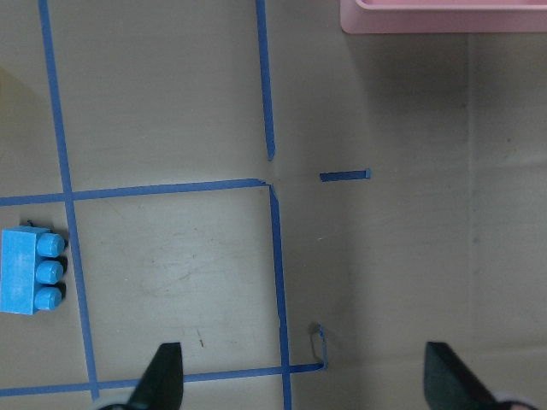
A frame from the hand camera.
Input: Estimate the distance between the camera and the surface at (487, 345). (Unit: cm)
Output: 50.7 cm
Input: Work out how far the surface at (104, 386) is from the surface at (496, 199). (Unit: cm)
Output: 53.6 cm
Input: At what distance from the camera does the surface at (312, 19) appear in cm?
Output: 44.8 cm
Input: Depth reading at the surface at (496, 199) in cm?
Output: 48.3 cm
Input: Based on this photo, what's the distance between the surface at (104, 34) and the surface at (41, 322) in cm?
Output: 34.9 cm
